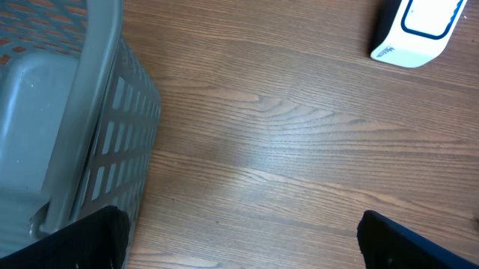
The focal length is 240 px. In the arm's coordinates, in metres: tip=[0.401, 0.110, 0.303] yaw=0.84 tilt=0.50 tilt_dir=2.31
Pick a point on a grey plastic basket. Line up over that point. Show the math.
Grey plastic basket: at (80, 96)
Where the gripper would land: (228, 163)
Gap right in the picture ≈ -0.075 m
Gap up in the picture ≈ 0.052 m
Picture right, in the arm's axes = (cos(yaw), sin(yaw)) = (cos(0.84), sin(0.84)) = (0.667, 0.745)
Picture up, in the arm's axes = (-sin(yaw), cos(yaw)) = (-0.745, 0.667)
Move = gap right × picture right + gap up × picture up = -0.075 × (0.667, 0.745) + 0.052 × (-0.745, 0.667) = (-0.089, -0.021) m
Goal = tip + move = (0.401, 0.110) + (-0.089, -0.021) = (0.312, 0.089) m
Length of the move = √((-0.089)² + (-0.021)²) = 0.091 m
Lined up before the move (within 0.02 m)? 0.091 ≥ 0.02, so no
